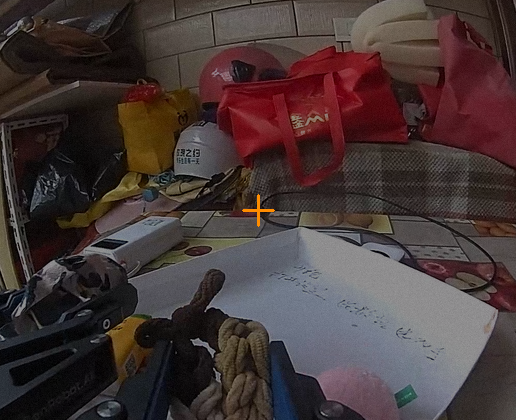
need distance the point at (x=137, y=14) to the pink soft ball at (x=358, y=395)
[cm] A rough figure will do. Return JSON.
{"estimate_cm": 132}
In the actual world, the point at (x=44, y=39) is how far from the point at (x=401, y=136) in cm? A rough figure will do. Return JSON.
{"estimate_cm": 93}
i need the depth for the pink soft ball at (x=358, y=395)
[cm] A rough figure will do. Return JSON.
{"estimate_cm": 13}
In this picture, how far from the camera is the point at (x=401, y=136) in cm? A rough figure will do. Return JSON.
{"estimate_cm": 64}
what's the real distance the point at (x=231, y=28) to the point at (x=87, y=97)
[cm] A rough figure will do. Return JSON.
{"estimate_cm": 51}
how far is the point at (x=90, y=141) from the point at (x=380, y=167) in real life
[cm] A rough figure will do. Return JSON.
{"estimate_cm": 106}
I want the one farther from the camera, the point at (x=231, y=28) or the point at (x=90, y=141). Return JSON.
{"estimate": "point at (x=90, y=141)"}
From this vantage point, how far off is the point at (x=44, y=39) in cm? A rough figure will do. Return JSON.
{"estimate_cm": 63}
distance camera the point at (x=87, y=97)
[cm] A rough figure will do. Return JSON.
{"estimate_cm": 84}
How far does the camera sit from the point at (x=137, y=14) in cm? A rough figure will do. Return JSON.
{"estimate_cm": 100}
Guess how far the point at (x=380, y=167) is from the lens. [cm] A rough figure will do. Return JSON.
{"estimate_cm": 63}
